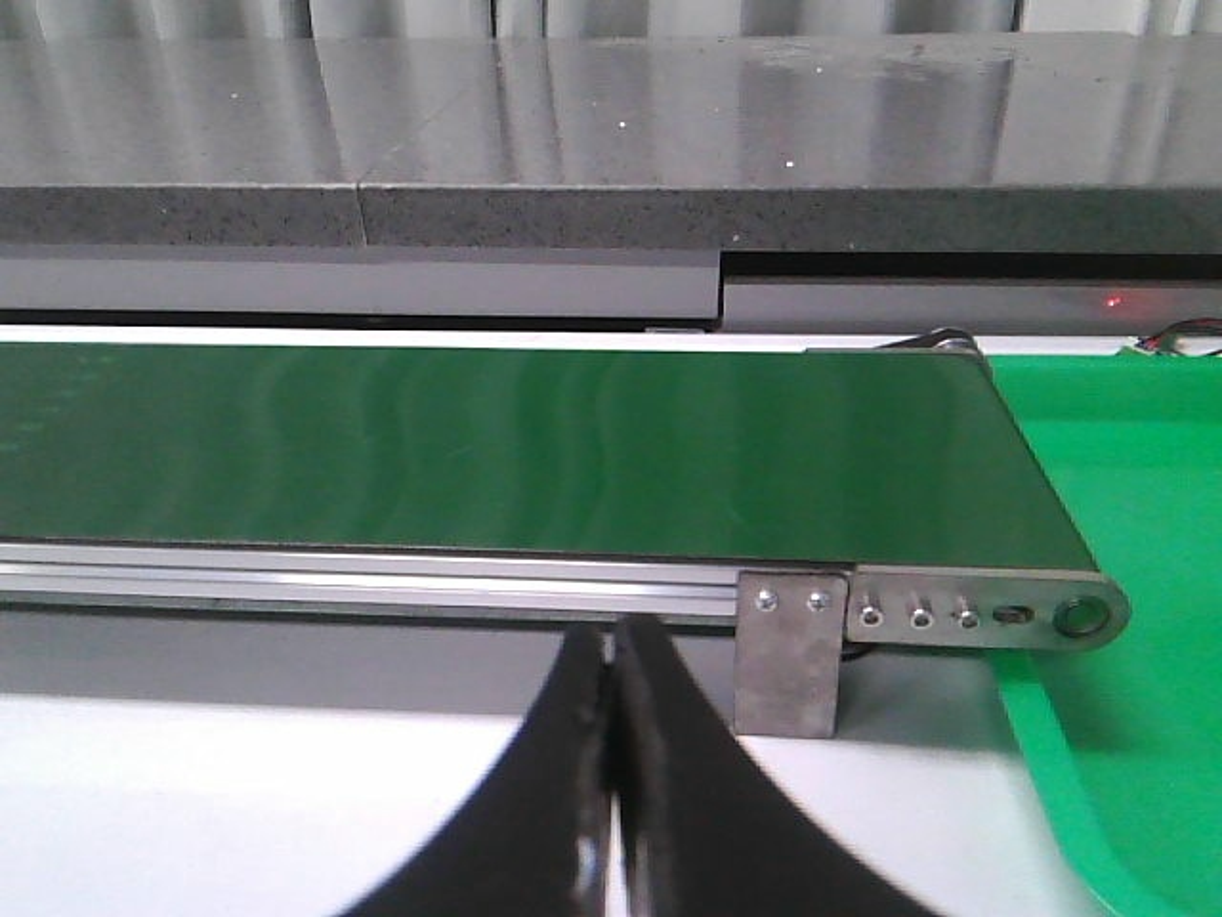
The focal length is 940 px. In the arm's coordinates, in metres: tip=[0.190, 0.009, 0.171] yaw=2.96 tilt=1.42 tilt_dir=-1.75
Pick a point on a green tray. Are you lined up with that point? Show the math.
Green tray: pixel (1117, 725)
Going straight down, the gripper lands: below the image
Gap right in the image ≈ 0.166 m
Gap up in the image ≈ 0.146 m
Image right, in the arm's axes = (cos(yaw), sin(yaw)) = (cos(2.96), sin(2.96)) = (-0.984, 0.181)
Image up, in the arm's axes = (-sin(yaw), cos(yaw)) = (-0.181, -0.984)
Move = gap right · image right + gap up · image up = 0.166 · (-0.984, 0.181) + 0.146 · (-0.181, -0.984) = (-0.190, -0.114) m
New position = tip + move = (0.190, 0.009) + (-0.190, -0.114) = (0.000, -0.105) m
Length of the move = √((-0.190)² + (-0.114)²) = 0.222 m
Lined up (within 0.02 m)? 0.222 ≥ 0.02, so no
